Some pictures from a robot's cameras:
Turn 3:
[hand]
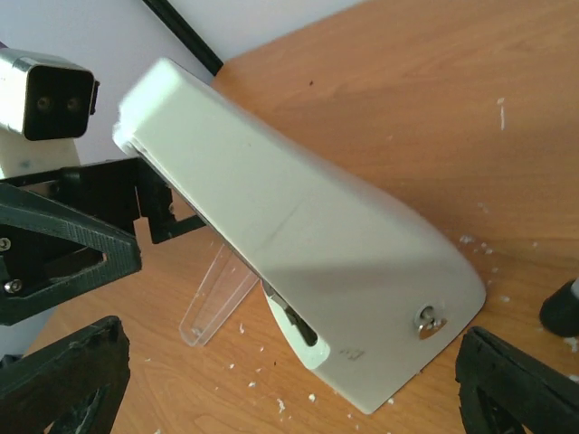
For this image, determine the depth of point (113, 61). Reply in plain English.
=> 70.9 centimeters.
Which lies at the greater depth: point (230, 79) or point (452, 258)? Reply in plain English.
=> That would be point (230, 79).
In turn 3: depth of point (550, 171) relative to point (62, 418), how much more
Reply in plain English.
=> Around 14.3 centimeters, I think.
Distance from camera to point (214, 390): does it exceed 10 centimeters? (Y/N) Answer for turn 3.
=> Y
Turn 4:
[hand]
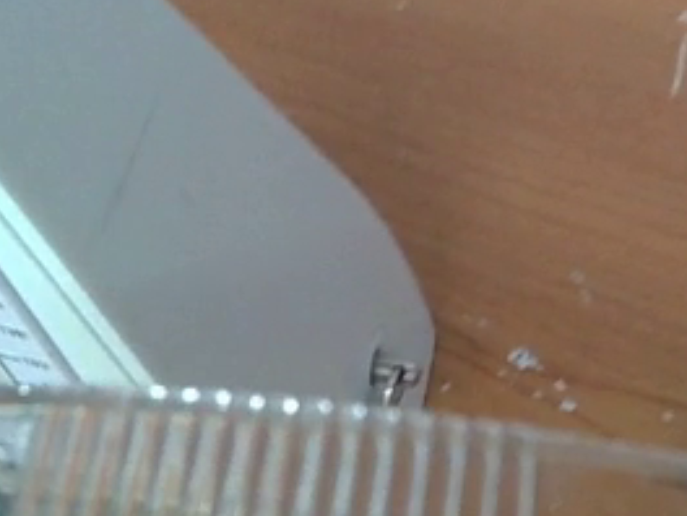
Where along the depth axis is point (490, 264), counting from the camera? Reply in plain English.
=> The depth is 27.8 centimeters.
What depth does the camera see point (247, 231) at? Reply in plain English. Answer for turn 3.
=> That's 13.3 centimeters.
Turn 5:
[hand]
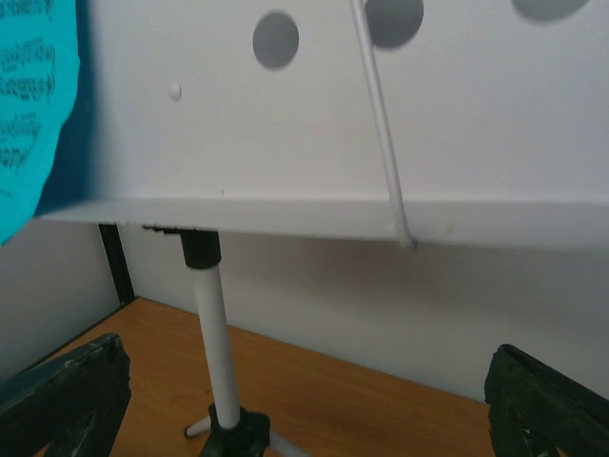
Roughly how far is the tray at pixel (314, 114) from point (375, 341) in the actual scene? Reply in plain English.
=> Roughly 61.8 centimeters.
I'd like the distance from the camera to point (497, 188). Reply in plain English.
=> The camera is 11.3 centimeters from point (497, 188).
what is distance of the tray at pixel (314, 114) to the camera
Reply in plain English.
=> Roughly 13.2 centimeters.
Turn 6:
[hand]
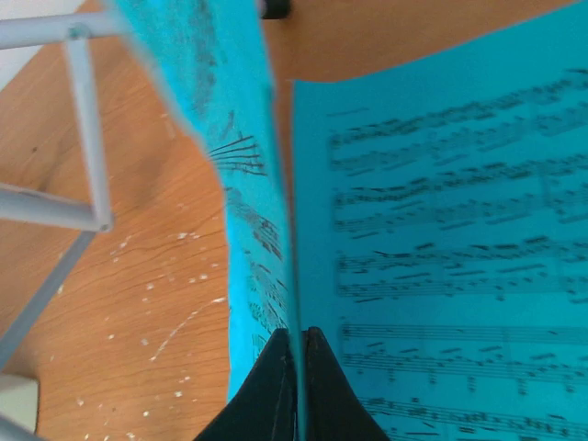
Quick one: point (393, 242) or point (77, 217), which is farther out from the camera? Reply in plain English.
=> Point (77, 217) lies farther out.
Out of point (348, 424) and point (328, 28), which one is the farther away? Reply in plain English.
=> I think point (328, 28).
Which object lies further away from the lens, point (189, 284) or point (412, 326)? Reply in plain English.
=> It would be point (189, 284).
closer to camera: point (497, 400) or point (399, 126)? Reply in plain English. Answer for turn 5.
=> The closer one is point (497, 400).
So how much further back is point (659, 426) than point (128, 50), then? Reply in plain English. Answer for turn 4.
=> by 10.2 centimeters
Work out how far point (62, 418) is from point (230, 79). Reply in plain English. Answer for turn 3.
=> Somewhere around 71.2 centimeters.
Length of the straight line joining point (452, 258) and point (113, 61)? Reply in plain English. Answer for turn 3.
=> Roughly 76.7 centimeters.
